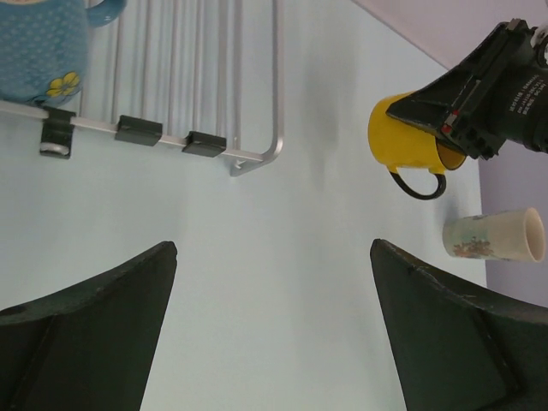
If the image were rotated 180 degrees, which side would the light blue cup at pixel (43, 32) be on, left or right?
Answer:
right
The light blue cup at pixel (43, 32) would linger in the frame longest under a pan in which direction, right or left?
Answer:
left
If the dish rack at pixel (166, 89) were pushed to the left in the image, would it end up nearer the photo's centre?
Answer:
no
